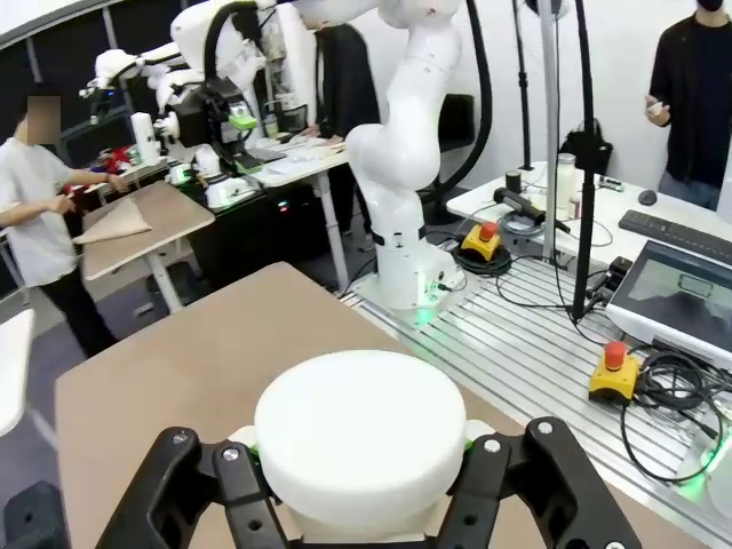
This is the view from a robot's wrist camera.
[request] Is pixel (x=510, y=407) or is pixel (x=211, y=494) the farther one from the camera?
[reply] pixel (x=510, y=407)
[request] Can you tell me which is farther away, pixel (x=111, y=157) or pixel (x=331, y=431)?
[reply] pixel (x=111, y=157)
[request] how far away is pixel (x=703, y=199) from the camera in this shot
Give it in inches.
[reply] 45.7
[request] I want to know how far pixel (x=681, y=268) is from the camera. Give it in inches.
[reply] 30.8
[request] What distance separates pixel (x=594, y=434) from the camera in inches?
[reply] 22.5
